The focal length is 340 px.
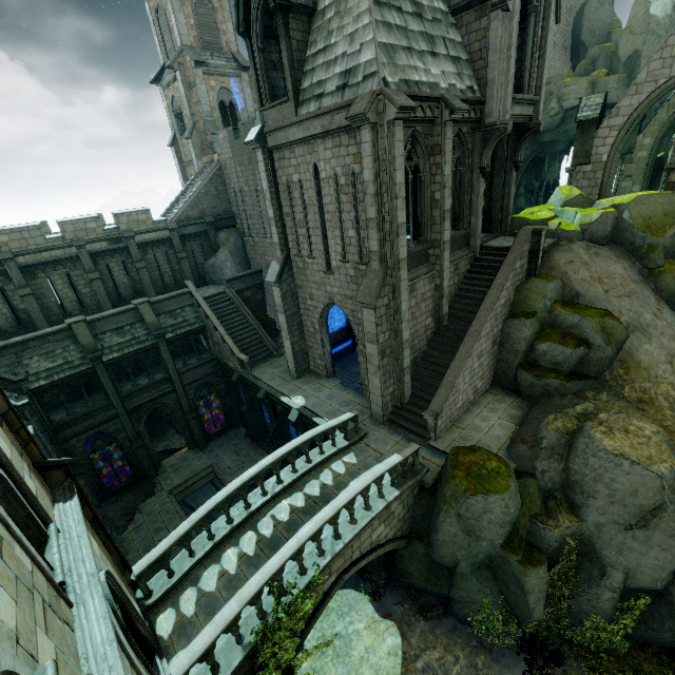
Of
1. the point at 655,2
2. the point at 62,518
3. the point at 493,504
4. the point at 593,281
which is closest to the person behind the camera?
the point at 62,518

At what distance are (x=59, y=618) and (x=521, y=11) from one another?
25419mm

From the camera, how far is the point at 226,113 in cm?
3331

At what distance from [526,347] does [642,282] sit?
251 inches

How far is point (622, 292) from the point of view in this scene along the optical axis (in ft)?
50.3

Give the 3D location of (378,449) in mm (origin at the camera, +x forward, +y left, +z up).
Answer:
(14188, -1707, -4722)

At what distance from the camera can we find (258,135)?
49.2 ft

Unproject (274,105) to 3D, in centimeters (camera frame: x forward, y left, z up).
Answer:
(1410, 262, 967)

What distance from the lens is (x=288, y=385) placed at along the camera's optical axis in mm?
19625

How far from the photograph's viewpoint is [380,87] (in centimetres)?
1059

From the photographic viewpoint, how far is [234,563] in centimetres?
1023

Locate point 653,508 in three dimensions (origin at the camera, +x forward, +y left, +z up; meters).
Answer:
(9.95, -9.32, -5.05)

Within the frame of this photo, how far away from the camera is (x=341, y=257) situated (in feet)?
49.2

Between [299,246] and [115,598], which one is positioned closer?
[115,598]

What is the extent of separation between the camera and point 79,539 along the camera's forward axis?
6727mm

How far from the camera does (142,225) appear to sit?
2305 cm

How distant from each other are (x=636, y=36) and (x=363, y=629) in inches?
1999

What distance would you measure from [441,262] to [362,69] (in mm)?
7759

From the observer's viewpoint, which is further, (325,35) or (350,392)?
(350,392)

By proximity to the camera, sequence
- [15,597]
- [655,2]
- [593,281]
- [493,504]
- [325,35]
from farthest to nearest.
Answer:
[655,2], [593,281], [325,35], [493,504], [15,597]

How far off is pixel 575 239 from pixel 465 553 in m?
15.6

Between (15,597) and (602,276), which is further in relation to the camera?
(602,276)

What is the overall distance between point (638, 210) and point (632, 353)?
24.8ft
